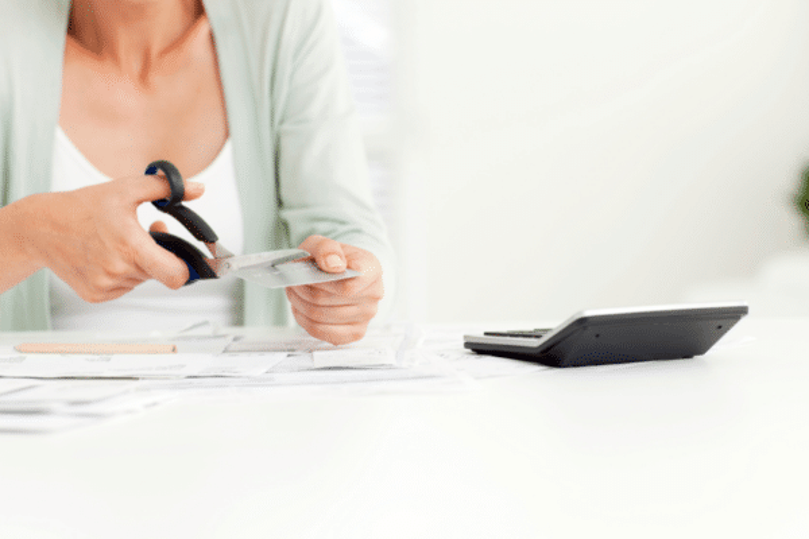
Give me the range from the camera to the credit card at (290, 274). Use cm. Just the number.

60

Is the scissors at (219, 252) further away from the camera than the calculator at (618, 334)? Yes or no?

yes

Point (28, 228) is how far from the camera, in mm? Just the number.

650

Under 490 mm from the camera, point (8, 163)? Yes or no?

no

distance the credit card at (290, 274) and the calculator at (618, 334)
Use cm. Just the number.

21

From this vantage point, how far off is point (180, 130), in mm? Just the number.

958

